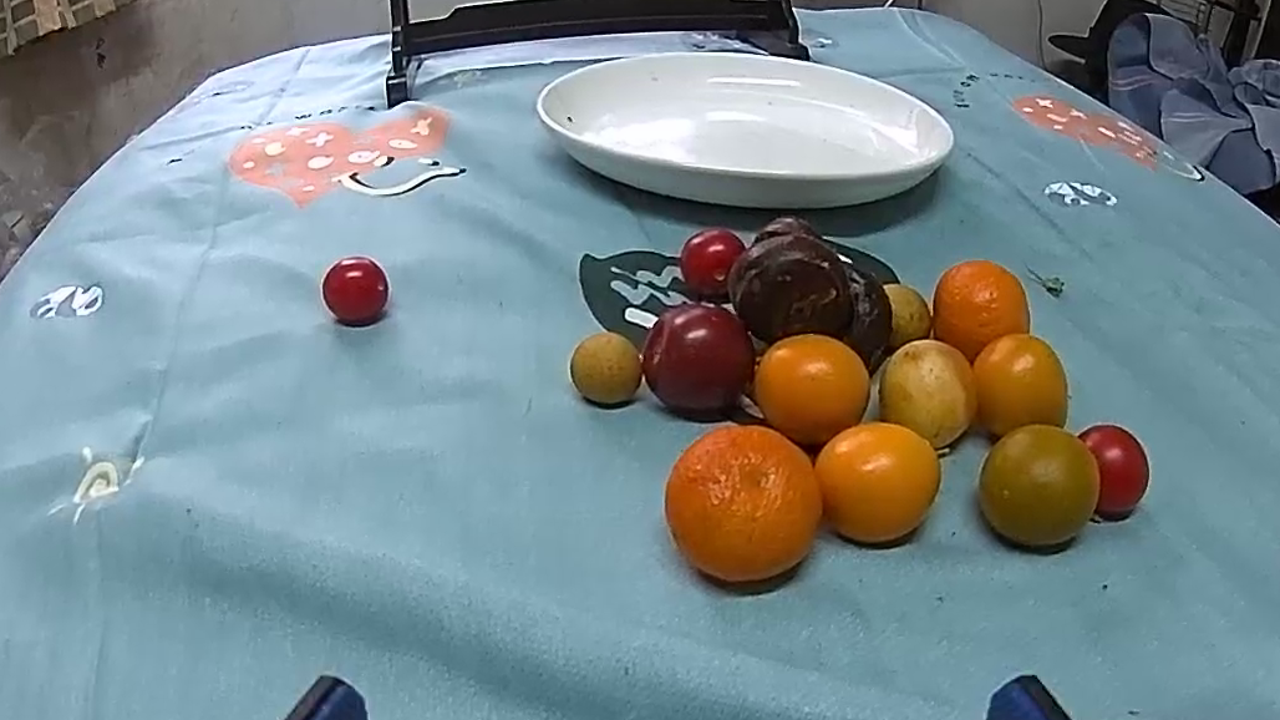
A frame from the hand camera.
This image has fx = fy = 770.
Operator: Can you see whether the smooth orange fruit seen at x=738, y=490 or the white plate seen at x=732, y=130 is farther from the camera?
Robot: the white plate
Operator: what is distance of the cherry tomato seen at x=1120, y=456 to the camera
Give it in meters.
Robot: approx. 0.227m
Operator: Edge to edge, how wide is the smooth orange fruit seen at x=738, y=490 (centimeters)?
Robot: approx. 4.3cm
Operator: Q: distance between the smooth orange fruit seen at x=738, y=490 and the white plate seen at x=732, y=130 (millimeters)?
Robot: approx. 353mm
